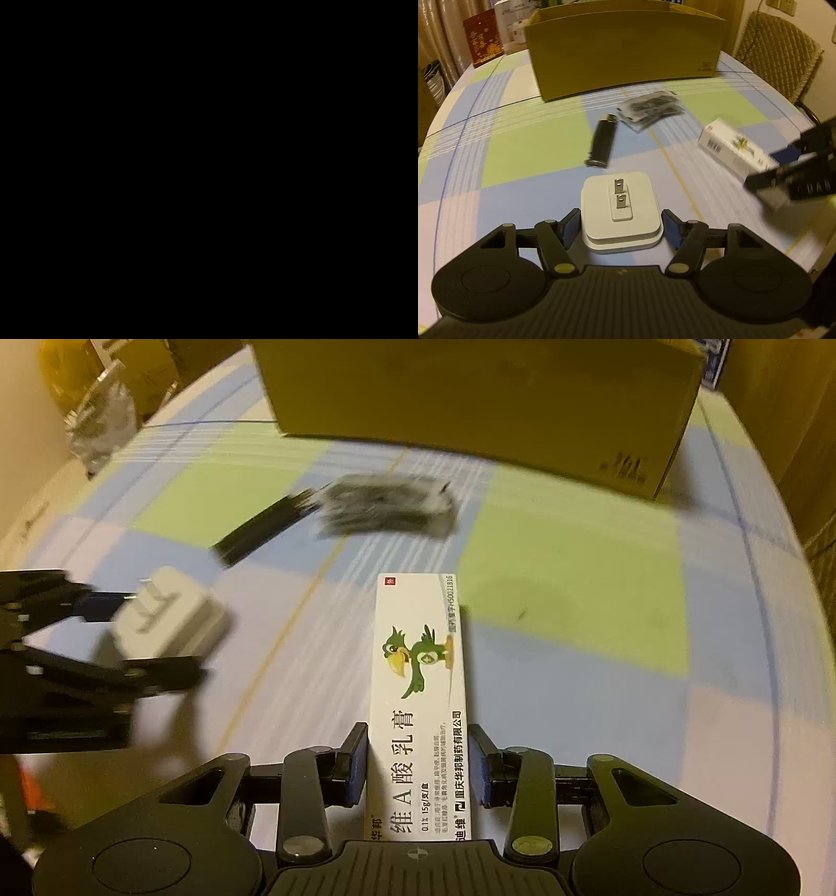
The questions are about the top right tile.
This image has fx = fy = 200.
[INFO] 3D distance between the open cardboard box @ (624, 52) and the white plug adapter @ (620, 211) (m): 0.237
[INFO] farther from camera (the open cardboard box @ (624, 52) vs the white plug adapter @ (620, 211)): open cardboard box
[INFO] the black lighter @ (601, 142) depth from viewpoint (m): 0.215
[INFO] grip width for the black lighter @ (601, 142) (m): 0.024
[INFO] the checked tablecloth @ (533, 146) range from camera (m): 0.226
